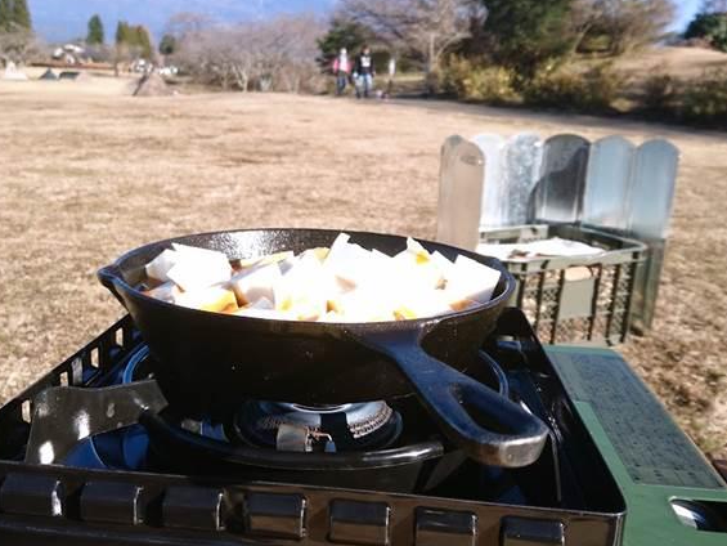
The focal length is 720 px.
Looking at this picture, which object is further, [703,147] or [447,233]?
[703,147]

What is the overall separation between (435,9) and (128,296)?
101ft

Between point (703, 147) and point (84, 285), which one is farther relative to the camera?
point (703, 147)

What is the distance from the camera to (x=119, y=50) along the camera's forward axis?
49454 millimetres

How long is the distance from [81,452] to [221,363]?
366 mm

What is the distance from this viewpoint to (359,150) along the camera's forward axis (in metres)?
12.4

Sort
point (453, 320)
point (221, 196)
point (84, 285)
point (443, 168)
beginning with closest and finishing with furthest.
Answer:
point (453, 320) < point (443, 168) < point (84, 285) < point (221, 196)

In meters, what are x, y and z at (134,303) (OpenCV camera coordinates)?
(-0.37, 0.05, 1.16)

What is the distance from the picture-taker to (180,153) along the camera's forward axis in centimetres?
1150

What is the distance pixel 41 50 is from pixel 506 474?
179 feet

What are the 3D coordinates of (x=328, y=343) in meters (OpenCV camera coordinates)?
(-0.05, 0.10, 1.03)

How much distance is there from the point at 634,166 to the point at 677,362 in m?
1.13

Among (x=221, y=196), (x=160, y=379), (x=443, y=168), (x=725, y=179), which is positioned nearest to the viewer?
(x=160, y=379)

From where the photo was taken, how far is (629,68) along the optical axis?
23371mm

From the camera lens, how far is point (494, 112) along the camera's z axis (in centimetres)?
2022

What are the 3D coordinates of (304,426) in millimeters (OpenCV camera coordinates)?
(-100, 258, 1212)

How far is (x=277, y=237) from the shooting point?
1740 mm

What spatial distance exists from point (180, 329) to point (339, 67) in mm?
26966

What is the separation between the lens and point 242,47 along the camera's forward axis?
33313mm

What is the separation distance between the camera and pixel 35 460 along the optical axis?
3.86 ft

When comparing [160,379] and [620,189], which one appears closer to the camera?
[160,379]

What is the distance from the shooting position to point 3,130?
13692 millimetres

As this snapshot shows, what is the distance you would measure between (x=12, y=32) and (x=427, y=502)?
54.8 m
